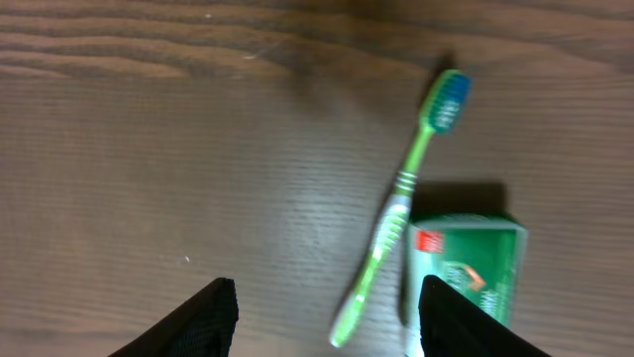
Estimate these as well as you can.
[INFO] side offset from the gripper to the green Dettol soap packet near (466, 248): Right: 7.6 cm.
